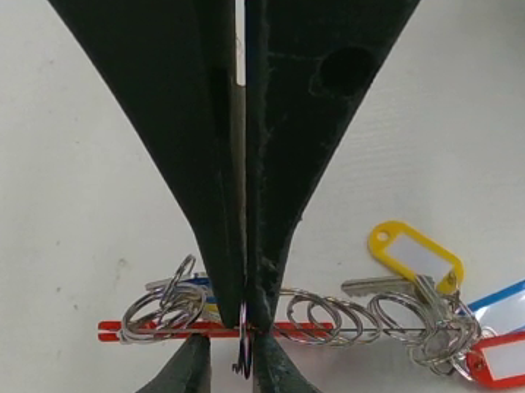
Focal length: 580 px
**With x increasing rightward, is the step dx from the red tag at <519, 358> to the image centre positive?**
no

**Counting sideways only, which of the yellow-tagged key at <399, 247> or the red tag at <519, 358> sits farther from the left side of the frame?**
the red tag

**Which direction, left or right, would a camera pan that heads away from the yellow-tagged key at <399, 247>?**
left

